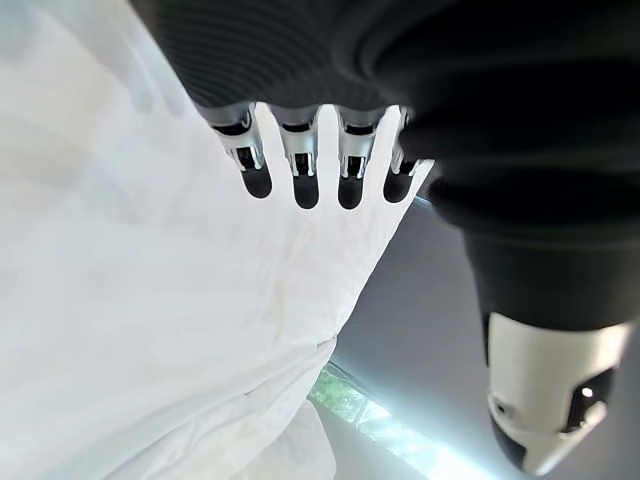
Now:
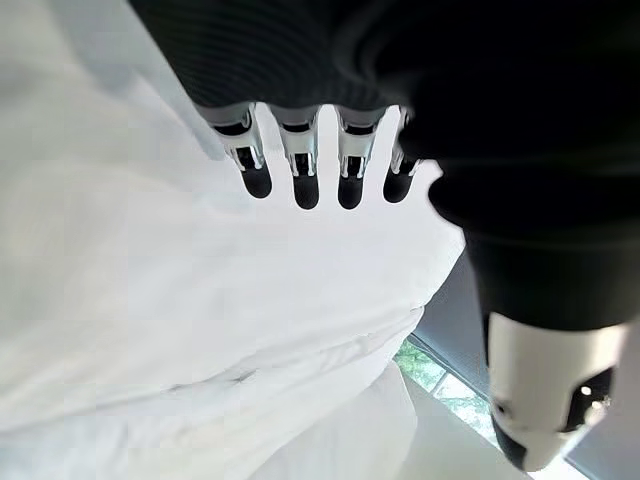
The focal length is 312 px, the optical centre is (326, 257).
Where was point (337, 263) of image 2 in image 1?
[168, 315]
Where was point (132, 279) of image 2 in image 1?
out of view
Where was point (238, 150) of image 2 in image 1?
on the gripper
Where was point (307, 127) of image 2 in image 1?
on the gripper
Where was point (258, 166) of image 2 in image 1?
on the gripper
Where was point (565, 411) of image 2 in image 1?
on the gripper
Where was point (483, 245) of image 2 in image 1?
on the gripper
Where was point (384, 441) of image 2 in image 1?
out of view
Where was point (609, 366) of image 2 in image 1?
on the gripper
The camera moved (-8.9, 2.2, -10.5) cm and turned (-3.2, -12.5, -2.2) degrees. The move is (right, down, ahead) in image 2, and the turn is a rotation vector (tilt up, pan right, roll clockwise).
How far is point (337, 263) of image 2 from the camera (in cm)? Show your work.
Same point in image 1: (168, 315)
Lens distortion: small
Without the rotation = (168, 315) rotated by (3.2, 12.5, 2.2) degrees = (245, 289)
Shift in x = 245 - 337 = -92 px
Pixels from centre = 245 - 326 = -81 px
Depth = (focal length * move right - pixels from centre * move ahead) / shift = (312 * (-8.9) - (-81) * (-10.5)) / (-92) = (-2776.8 - 850.5) / (-92) = -3627.3 / (-92) = 39.4 cm
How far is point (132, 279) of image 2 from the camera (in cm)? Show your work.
Same point in image 1: out of view, so can't triangulate
Depth ≈ 21.5 cm
